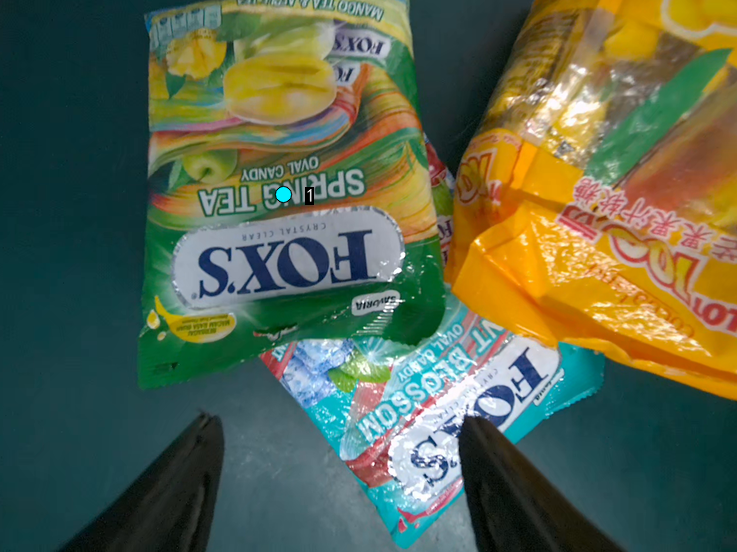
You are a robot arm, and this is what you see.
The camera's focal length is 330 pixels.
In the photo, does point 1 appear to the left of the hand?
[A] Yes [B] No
[A] Yes
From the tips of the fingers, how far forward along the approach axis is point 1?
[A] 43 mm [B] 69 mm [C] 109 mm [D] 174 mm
[B] 69 mm
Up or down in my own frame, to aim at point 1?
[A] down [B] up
[B] up
